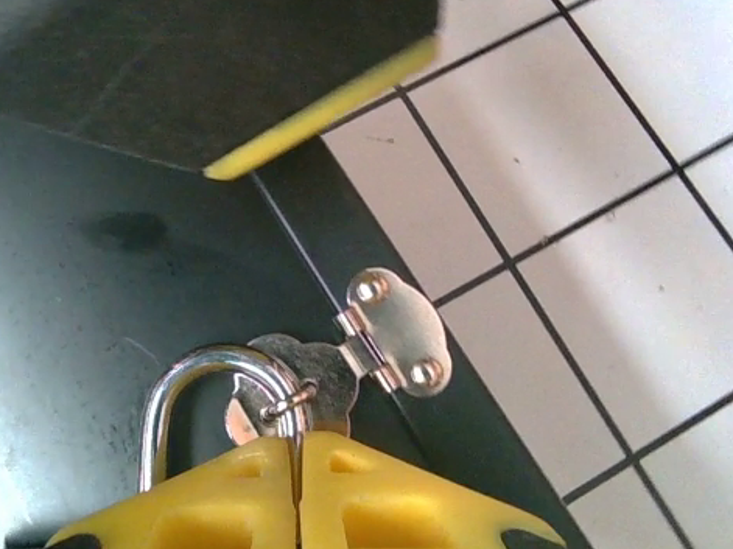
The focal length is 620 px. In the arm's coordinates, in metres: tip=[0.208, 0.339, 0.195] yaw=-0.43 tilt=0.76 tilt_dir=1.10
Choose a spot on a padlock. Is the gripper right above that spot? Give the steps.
Padlock: at (206, 360)
Spot straight below the gripper: (278, 441)
Error right in the image ≈ -0.015 m
Error up in the image ≈ 0.017 m
Image right, in the arm's axes = (cos(yaw), sin(yaw)) = (cos(-0.43), sin(-0.43)) = (0.909, -0.417)
Image up, in the arm's axes = (-sin(yaw), cos(yaw)) = (0.417, 0.909)
Move = error right × image right + error up × image up = -0.015 × (0.909, -0.417) + 0.017 × (0.417, 0.909) = (-0.007, 0.022) m
Target = tip + move = (0.208, 0.339) + (-0.007, 0.022) = (0.201, 0.361) m
Length of the move = √((-0.007)² + 0.022²) = 0.023 m
Lined up (within 0.02 m)? 0.023 ≥ 0.02, so no
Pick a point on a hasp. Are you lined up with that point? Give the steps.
Hasp: at (397, 328)
Spot straight below the gripper: (278, 441)
Error right in the image ≈ 0.016 m
Error up in the image ≈ 0.020 m
Image right, in the arm's axes = (cos(yaw), sin(yaw)) = (cos(-0.43), sin(-0.43)) = (0.909, -0.417)
Image up, in the arm's axes = (-sin(yaw), cos(yaw)) = (0.417, 0.909)
Move = error right × image right + error up × image up = 0.016 × (0.909, -0.417) + 0.020 × (0.417, 0.909) = (0.023, 0.012) m
Target = tip + move = (0.208, 0.339) + (0.023, 0.012) = (0.231, 0.351) m
Length of the move = √(0.023² + 0.012²) = 0.026 m
Lined up (within 0.02 m)? 0.026 ≥ 0.02, so no
